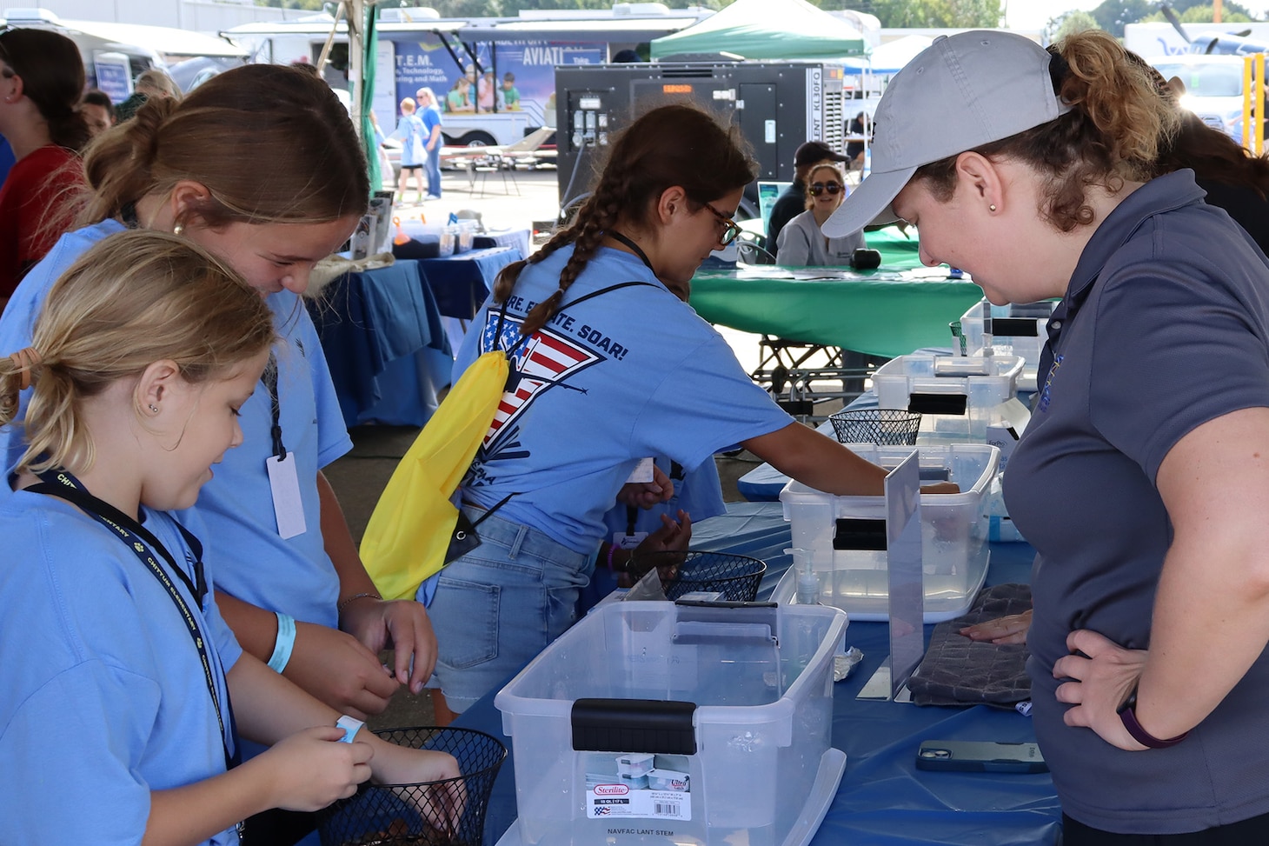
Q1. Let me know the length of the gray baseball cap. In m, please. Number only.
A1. 0.28

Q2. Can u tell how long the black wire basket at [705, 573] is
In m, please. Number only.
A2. 0.17

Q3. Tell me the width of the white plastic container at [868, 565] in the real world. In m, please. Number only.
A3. 0.30

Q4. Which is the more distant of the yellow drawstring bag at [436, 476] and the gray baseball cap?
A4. yellow drawstring bag

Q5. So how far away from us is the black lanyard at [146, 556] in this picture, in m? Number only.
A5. 1.73

